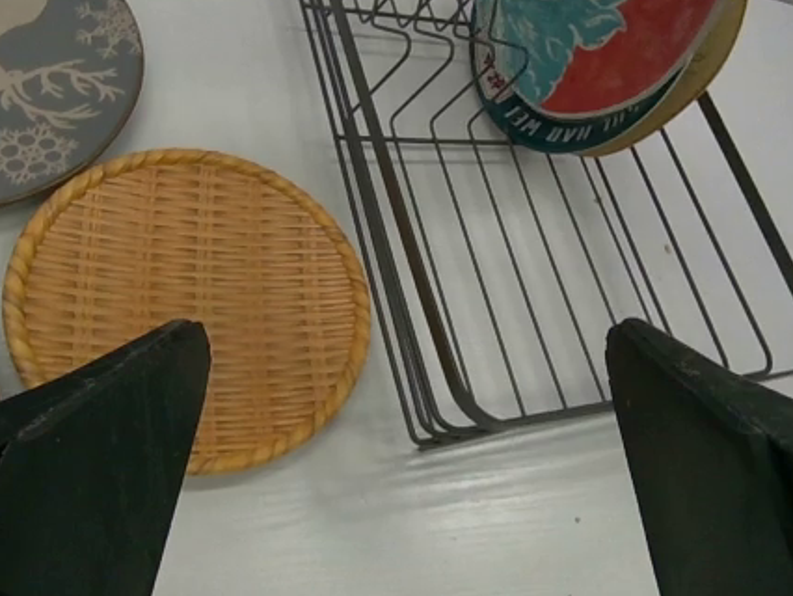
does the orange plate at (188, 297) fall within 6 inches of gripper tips no
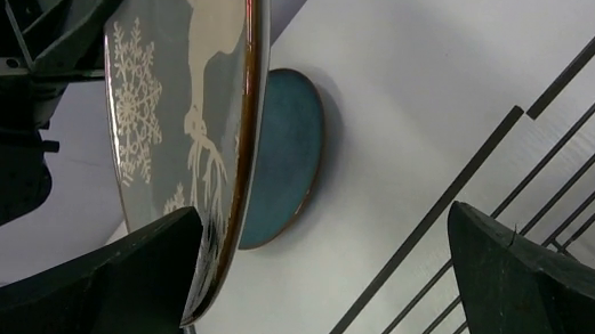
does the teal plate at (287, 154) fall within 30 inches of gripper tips yes
